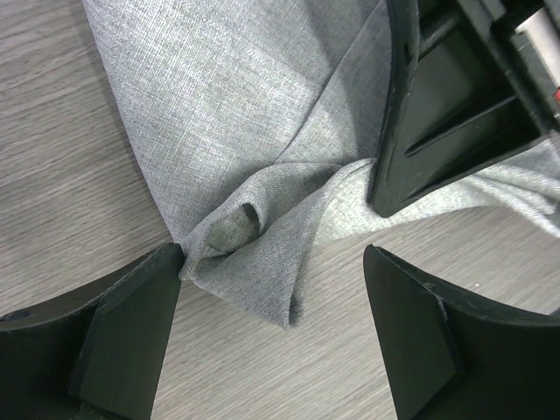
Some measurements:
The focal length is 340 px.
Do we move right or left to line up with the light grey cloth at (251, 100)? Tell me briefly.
Left.

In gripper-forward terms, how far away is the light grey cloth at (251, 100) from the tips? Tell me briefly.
7.1 centimeters forward.

